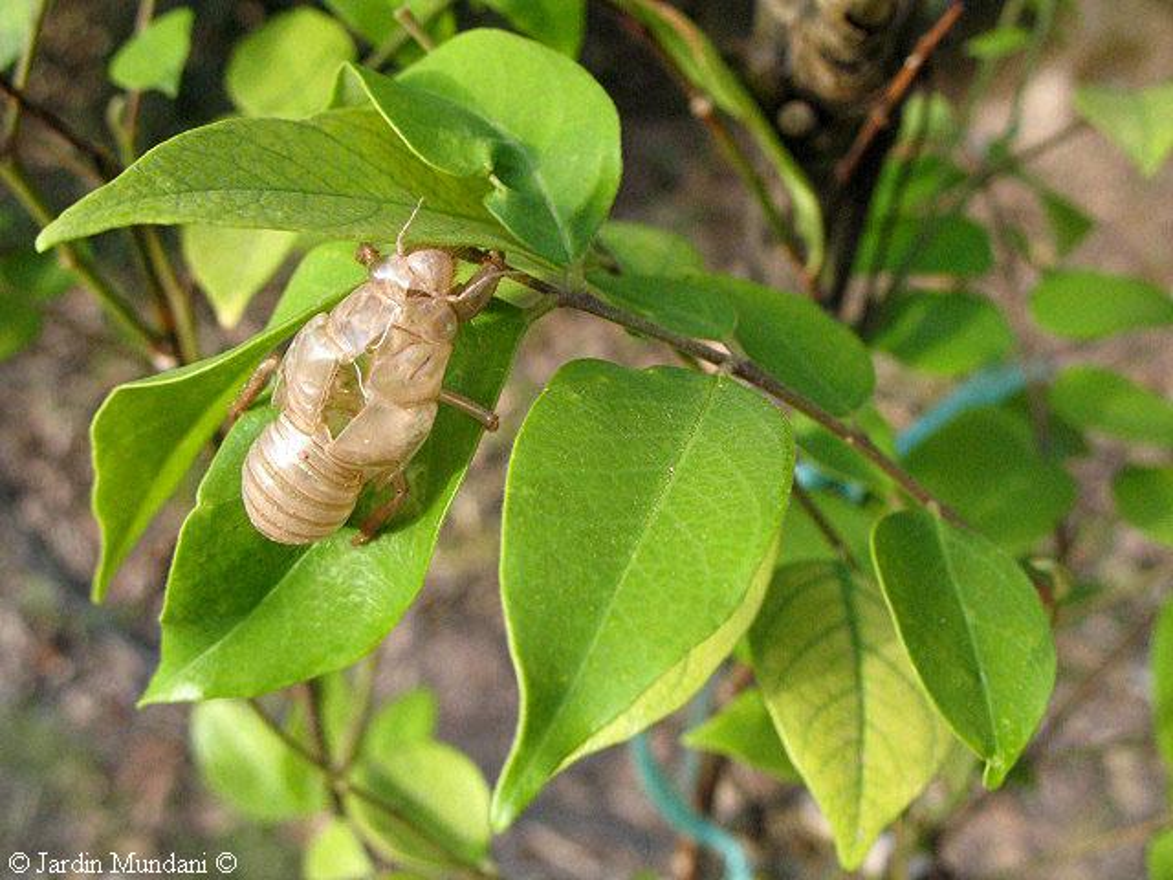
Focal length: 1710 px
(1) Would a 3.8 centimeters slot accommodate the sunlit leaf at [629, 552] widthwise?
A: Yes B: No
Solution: A
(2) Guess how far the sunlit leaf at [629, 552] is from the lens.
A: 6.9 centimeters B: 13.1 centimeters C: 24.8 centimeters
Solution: B
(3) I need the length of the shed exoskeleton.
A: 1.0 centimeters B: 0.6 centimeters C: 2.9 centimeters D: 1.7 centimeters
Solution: C
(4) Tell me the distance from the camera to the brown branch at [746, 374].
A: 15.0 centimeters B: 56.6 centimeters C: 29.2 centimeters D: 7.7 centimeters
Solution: A
